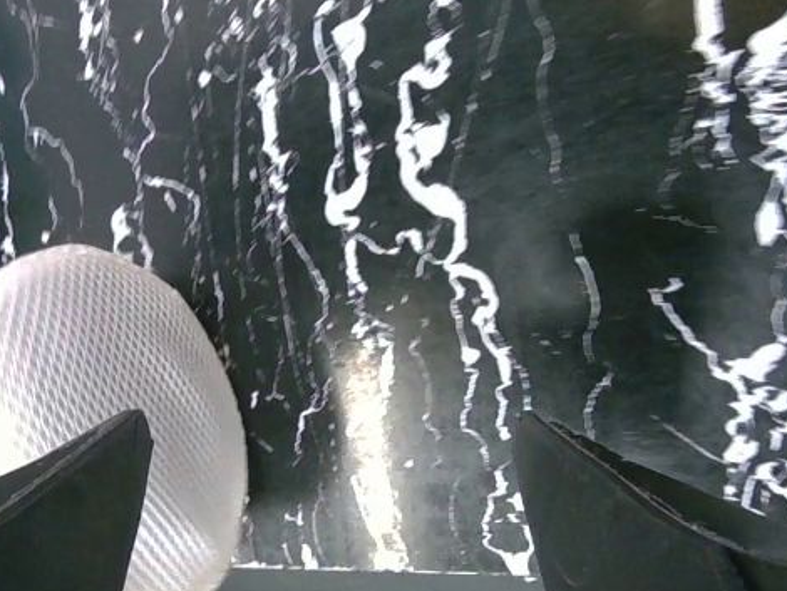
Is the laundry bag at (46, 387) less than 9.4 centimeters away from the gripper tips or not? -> No
